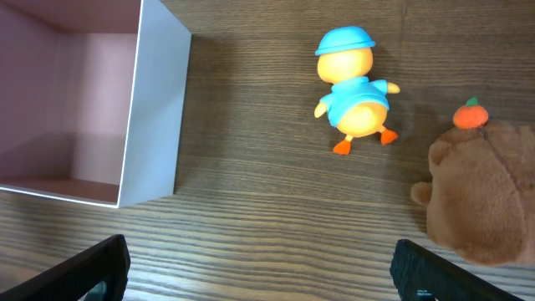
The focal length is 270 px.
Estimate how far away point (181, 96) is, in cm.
31.0
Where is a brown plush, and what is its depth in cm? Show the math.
Location: (478, 196)
Edges: (473, 130), (473, 262)
Size in the image = 262 − 130 = 132 px
Physical size ≈ 10.1 cm
Distance = focal length × physical size / size in the image = 270 × 10.1 / 132 = 20.7 cm
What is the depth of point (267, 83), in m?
0.298
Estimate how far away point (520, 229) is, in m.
0.183
